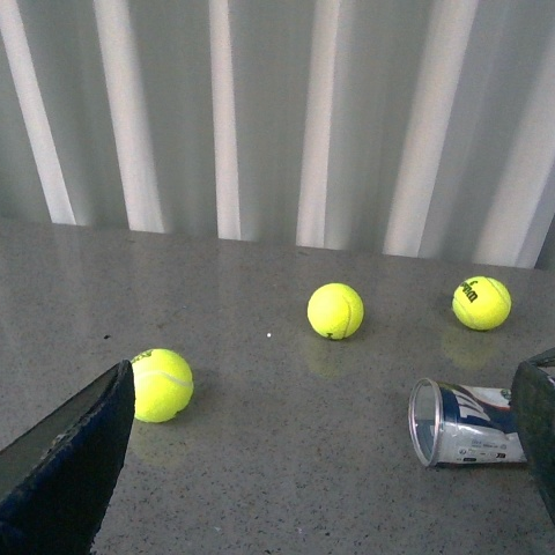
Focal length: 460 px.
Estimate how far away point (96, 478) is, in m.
0.083
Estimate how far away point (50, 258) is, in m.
0.692
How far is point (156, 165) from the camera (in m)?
0.724
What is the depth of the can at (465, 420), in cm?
36.9
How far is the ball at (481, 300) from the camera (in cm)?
57.1
